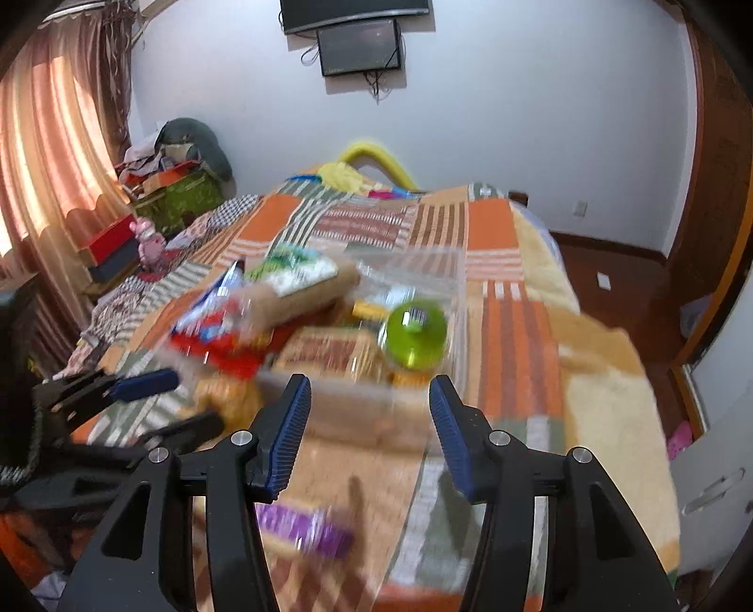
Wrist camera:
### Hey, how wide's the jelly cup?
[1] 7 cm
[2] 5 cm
2

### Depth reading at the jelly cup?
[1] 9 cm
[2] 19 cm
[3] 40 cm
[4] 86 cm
2

